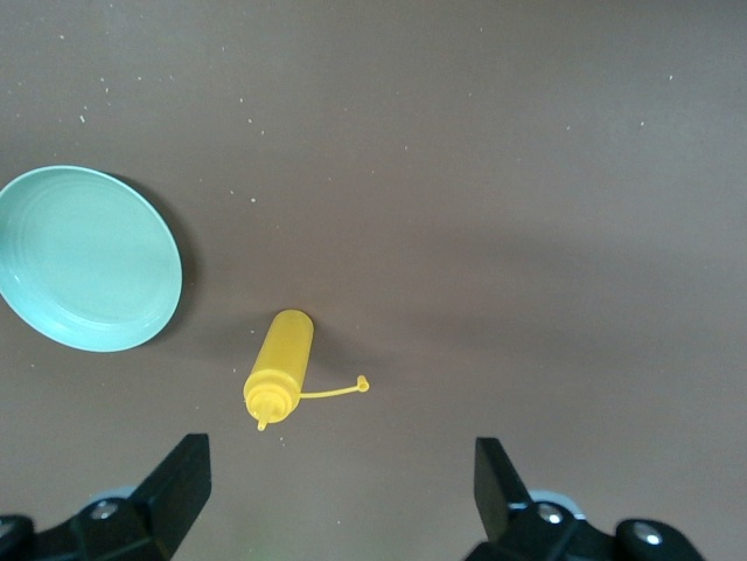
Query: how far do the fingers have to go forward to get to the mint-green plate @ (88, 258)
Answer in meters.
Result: 0.328 m.
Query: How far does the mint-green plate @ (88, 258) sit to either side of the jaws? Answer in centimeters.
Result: 29.6 cm to the left.
